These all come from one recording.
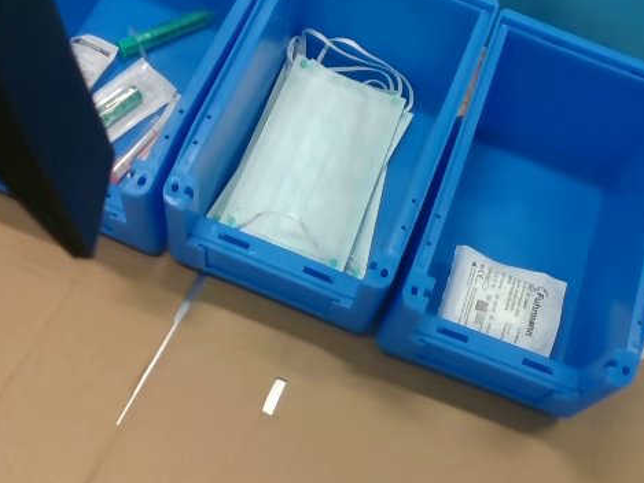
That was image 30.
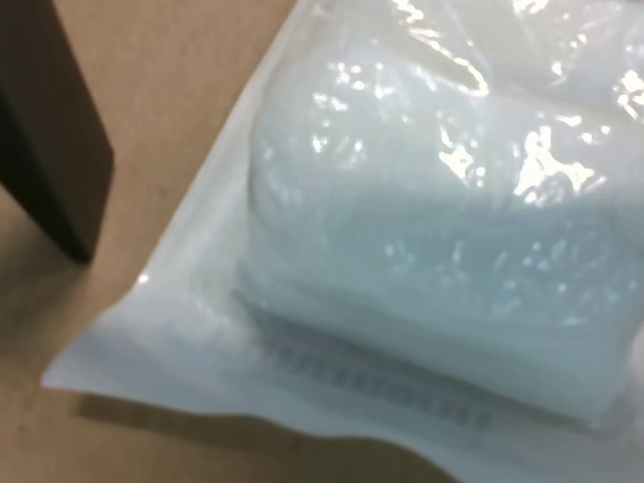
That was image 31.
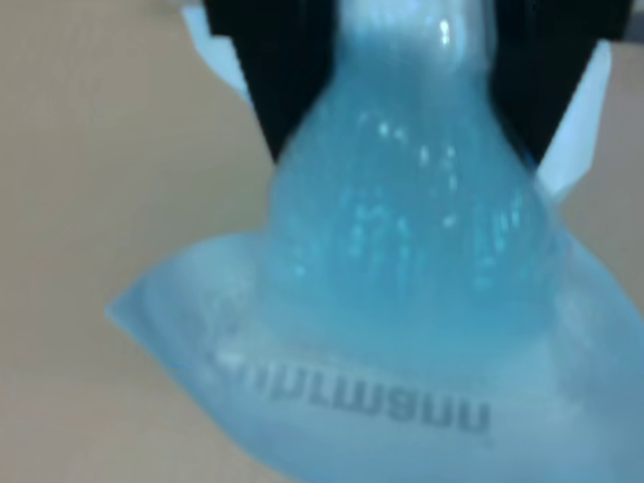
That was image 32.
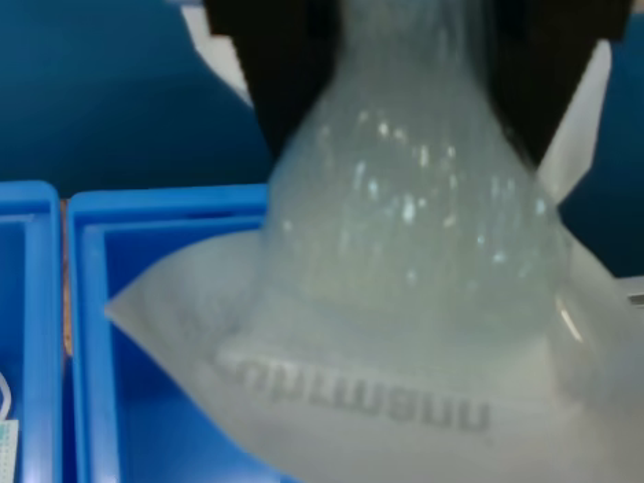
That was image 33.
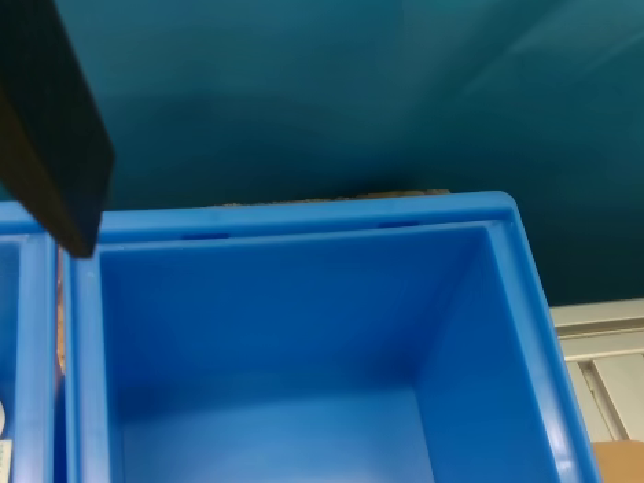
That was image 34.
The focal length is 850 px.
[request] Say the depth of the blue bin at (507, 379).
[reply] 28.6 cm
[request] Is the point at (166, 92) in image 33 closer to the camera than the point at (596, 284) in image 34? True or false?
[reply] true
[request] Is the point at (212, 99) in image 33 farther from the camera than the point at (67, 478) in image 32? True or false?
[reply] true
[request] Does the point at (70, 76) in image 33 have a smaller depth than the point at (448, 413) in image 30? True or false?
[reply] true
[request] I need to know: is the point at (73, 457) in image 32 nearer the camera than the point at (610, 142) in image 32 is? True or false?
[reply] true
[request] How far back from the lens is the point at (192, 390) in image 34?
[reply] 37.2 cm
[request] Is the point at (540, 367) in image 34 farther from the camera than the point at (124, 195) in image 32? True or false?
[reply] false
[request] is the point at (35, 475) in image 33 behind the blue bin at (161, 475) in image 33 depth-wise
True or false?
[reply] false
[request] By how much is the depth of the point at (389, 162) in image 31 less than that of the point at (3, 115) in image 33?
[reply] 34.7 cm
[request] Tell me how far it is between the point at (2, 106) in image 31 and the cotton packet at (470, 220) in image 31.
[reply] 5.0 cm
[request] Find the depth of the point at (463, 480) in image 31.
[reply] 9.6 cm
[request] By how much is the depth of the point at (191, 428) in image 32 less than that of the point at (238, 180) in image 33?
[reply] 19.9 cm
